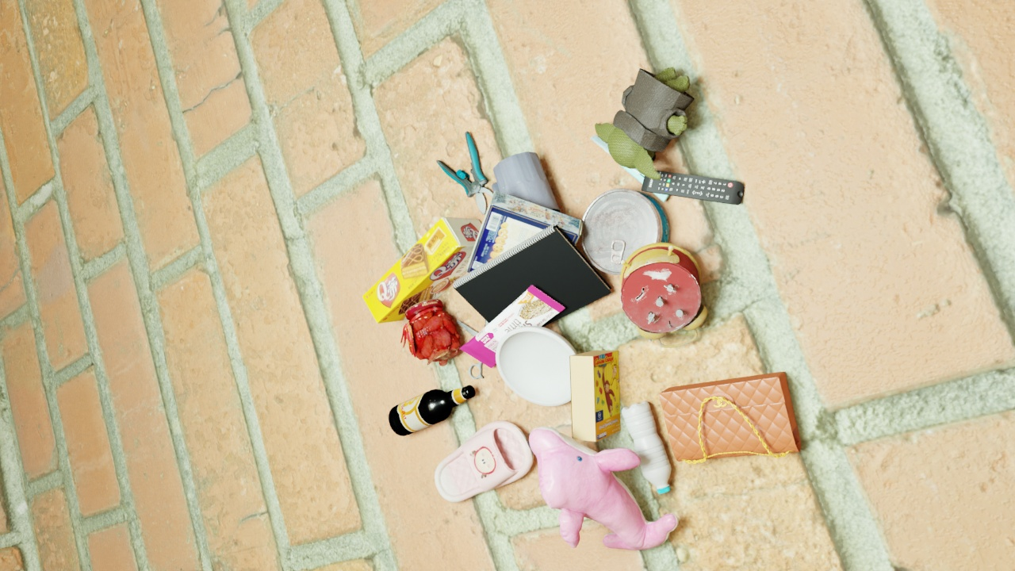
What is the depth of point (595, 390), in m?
1.098
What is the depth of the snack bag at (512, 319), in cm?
119.4
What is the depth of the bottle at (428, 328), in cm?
128.8
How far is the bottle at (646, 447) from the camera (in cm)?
109.7
